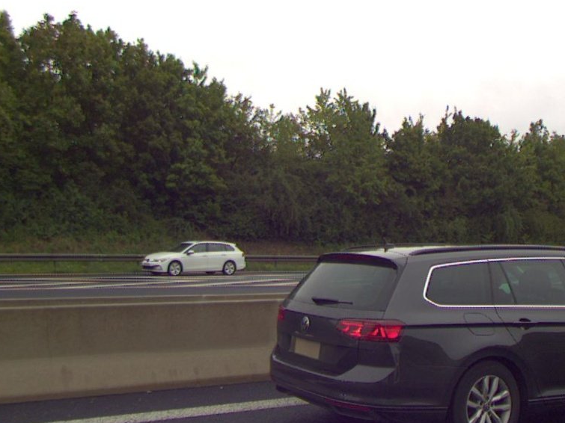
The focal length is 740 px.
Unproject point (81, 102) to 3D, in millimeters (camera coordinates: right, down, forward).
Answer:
(-10998, -5769, 40874)

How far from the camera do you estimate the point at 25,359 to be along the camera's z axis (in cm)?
672

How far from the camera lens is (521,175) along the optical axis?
60.2 meters

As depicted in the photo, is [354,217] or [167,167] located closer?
[167,167]

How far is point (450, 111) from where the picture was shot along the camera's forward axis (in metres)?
59.5

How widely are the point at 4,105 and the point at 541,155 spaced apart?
4555 centimetres

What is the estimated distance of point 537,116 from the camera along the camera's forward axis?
70.4 m

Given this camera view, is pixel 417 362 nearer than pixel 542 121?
Yes

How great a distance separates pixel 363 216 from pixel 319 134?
6.45 metres

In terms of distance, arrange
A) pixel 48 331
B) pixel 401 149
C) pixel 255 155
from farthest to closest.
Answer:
pixel 401 149
pixel 255 155
pixel 48 331

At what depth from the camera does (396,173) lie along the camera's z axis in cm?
5392

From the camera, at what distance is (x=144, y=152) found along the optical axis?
40581 millimetres

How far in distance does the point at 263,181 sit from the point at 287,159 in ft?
7.78

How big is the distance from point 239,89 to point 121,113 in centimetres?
771

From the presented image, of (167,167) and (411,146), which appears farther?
(411,146)

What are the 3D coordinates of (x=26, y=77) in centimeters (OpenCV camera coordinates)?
(-1397, -705, 4085)

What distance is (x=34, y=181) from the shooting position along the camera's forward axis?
3676cm

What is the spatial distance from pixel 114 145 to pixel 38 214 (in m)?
5.39

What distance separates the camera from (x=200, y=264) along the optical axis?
103 feet

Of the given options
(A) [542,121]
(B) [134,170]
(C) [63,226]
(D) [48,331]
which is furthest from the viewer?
(A) [542,121]

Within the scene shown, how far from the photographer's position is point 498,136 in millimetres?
61019

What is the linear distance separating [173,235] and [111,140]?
599 cm

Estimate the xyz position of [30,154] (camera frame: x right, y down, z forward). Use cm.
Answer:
(-1253, -271, 3703)
